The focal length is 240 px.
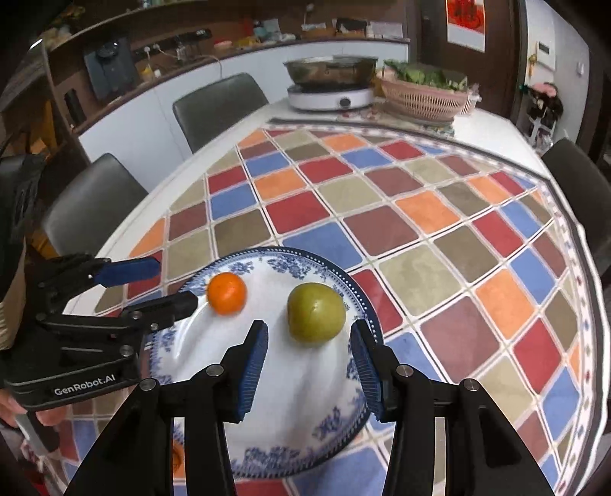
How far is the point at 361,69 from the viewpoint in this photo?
41.7 cm

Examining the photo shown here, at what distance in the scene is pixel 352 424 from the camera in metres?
0.137

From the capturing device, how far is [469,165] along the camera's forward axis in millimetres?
333

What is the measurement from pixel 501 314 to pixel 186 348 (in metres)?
0.317

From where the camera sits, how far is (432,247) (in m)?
0.237

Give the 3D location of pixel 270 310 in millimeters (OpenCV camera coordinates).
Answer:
(-35, 44, 213)

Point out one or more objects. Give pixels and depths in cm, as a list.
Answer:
- green fruit (316,311): 16.3 cm
- chequered tablecloth (439,228): 25.1 cm
- white cooker (330,85): 47.0 cm

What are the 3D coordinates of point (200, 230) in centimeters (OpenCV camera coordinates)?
(-15.2, -4.5, 30.2)

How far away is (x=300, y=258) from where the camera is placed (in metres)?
0.233

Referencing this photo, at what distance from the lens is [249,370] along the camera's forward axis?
8.1 cm

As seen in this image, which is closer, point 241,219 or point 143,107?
point 241,219

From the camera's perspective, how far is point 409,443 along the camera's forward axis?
0.144 feet

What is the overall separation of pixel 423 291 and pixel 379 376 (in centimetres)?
15.9

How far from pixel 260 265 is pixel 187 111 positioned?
678 mm

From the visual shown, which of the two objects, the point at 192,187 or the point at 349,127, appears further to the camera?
the point at 349,127

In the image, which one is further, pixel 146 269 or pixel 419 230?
pixel 419 230

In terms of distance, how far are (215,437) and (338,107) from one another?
0.625 m

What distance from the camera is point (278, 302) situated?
0.217m
